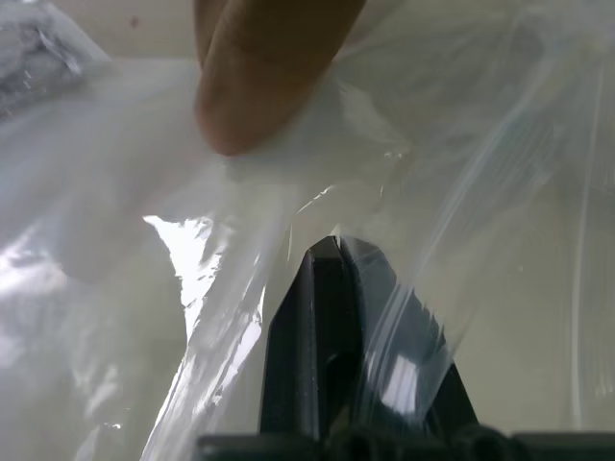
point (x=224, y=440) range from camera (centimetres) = 4.7
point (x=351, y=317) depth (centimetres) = 6.4
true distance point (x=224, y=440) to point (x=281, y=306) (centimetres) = 3.1
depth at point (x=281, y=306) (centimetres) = 7.6
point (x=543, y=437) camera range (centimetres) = 4.9
